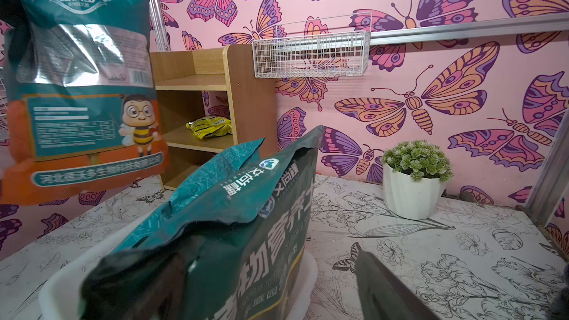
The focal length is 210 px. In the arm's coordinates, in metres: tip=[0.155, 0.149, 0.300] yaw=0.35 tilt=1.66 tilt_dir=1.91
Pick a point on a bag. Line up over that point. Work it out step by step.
Bag: at (87, 142)
Spot straight below the gripper: below the image
Gap right in the image ≈ -0.203 m
Gap up in the image ≈ 0.146 m
Image right, in the arm's axes = (cos(yaw), sin(yaw)) = (cos(0.35), sin(0.35)) = (0.939, 0.343)
Image up, in the arm's axes = (-sin(yaw), cos(yaw)) = (-0.343, 0.939)
Move = gap right × image right + gap up × image up = -0.203 × (0.939, 0.343) + 0.146 × (-0.343, 0.939) = (-0.241, 0.067) m
Target = tip + move = (0.155, 0.149) + (-0.241, 0.067) = (-0.086, 0.216) m
Distance to move = √((-0.241)² + 0.067²) = 0.250 m
Lined up before the move (within 0.02 m)? 0.250 ≥ 0.02, so no
